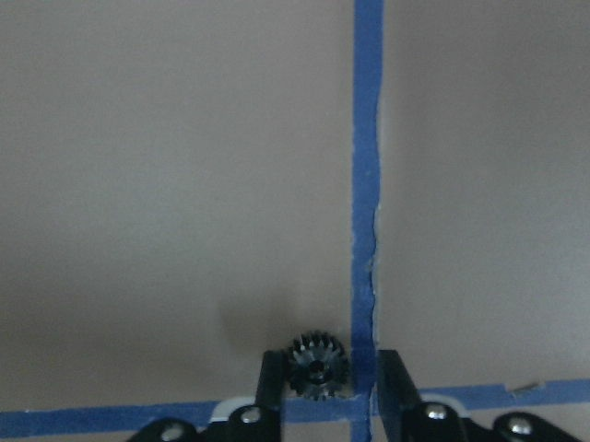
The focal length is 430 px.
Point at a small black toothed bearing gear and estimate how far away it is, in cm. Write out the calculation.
Pixel: (318, 363)
Edge pixels: (315, 331), (320, 398)
Size in pixels = √((320 − 315)² + (398 − 331)²) = 67 px
Physical size ≈ 2.3 cm
Depth = focal length × physical size / size in pixels = 430 × 2.3 / 67 = 14.8 cm
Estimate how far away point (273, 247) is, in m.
0.150
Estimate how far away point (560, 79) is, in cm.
15.1
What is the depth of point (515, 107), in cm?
15.1
